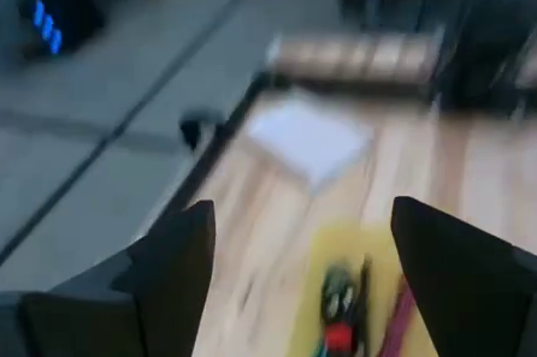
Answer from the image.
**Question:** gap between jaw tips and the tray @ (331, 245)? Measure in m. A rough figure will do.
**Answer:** 0.39

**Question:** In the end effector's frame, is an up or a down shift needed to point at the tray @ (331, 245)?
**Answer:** down

